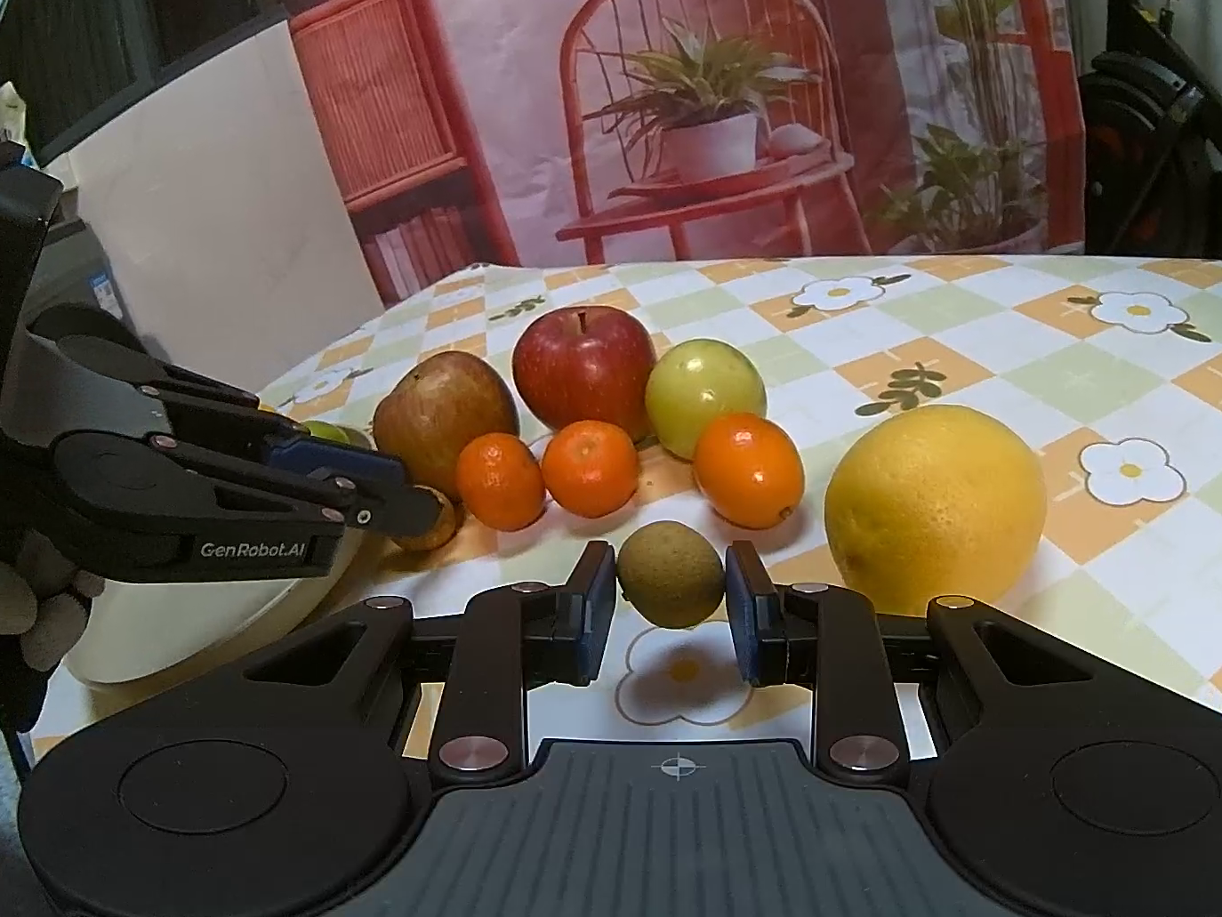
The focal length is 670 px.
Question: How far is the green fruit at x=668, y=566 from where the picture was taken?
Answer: About 0.15 m.

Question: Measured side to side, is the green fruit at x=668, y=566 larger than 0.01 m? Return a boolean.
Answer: True

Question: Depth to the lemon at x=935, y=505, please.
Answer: About 0.15 m.

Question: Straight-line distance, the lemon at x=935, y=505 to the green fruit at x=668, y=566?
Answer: About 0.07 m.

